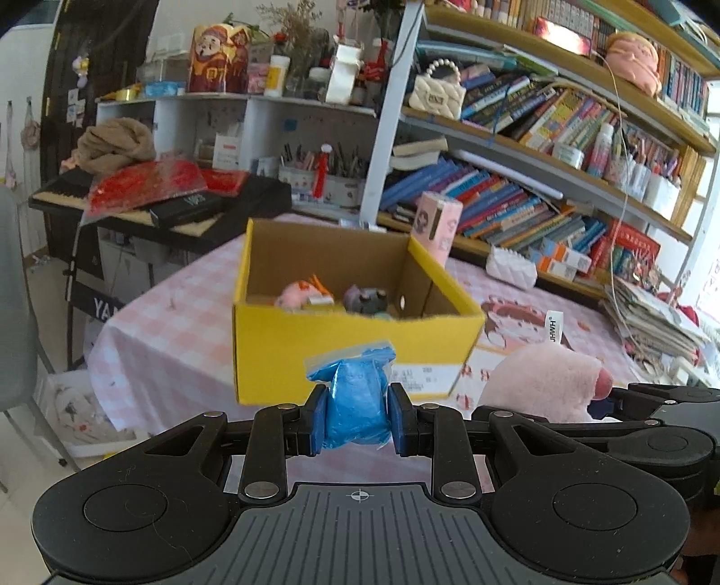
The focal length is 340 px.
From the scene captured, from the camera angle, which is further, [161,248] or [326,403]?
[161,248]

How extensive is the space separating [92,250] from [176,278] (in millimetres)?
1538

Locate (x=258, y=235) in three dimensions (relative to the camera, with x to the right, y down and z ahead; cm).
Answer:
(-13.7, -10.0, 42.4)

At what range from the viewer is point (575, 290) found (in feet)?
2.527

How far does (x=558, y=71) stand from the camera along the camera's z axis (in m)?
0.580

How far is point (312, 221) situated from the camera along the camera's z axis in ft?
2.658

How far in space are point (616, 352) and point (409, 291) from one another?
1.684ft

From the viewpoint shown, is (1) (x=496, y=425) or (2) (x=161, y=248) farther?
(2) (x=161, y=248)

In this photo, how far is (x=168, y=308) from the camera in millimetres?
403

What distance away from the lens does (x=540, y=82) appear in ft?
1.965

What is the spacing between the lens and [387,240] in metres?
0.474

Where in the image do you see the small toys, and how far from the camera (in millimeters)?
[366,301], 451 millimeters

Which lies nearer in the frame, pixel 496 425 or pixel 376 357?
pixel 496 425

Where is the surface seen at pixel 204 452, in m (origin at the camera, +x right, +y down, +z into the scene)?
(-0.039, 0.035, 0.070)

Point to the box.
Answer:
[285,344]

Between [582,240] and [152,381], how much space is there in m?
1.010

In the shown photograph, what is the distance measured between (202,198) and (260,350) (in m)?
0.531

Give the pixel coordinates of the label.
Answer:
(416,376)

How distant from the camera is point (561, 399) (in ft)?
0.511

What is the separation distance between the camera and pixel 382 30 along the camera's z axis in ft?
2.298
